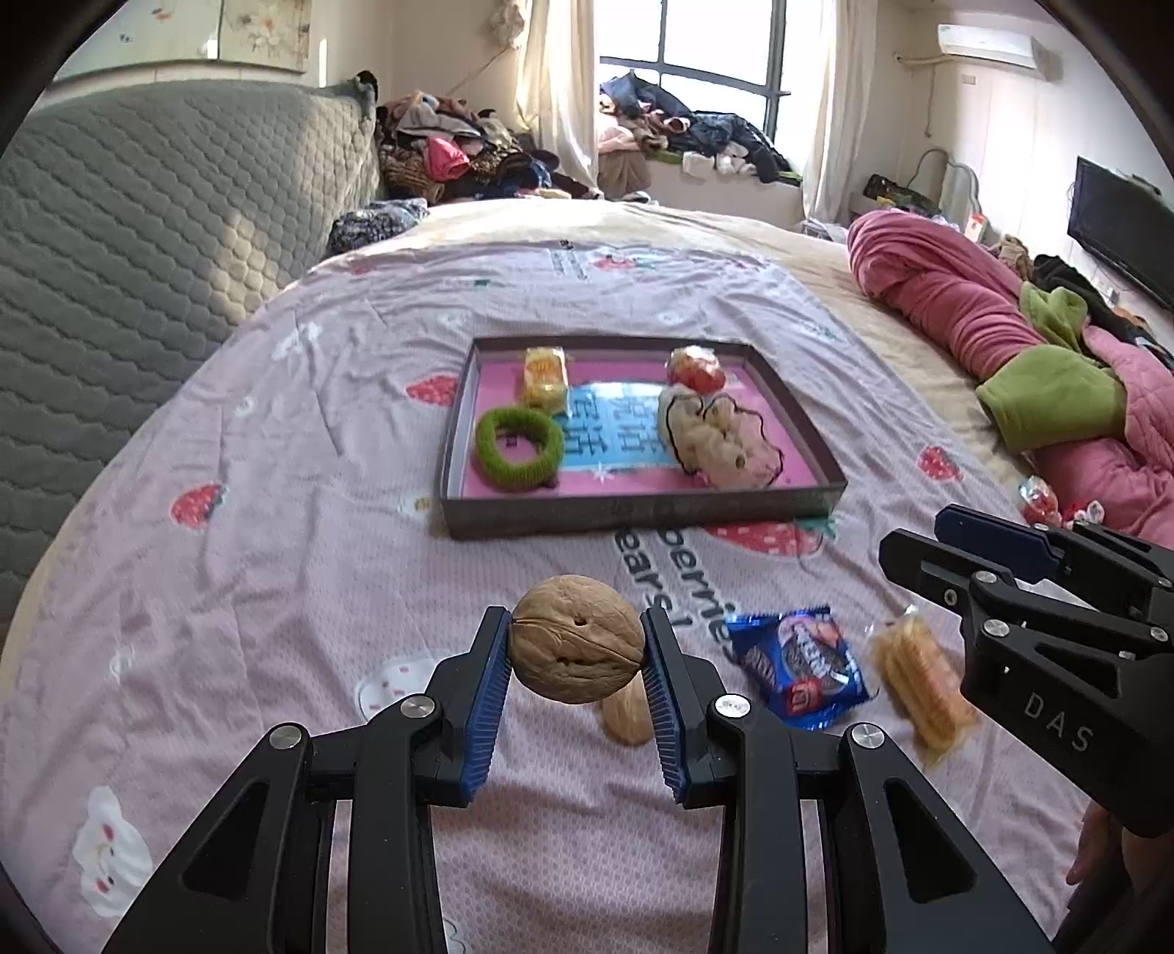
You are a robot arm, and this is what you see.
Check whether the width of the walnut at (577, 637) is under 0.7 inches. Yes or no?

No.

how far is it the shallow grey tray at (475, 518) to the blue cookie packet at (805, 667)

Roughly 8.6 inches.

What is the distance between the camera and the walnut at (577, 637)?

Depth: 4.0 inches.

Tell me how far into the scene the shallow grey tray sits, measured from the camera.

The shallow grey tray sits about 11.5 inches away.

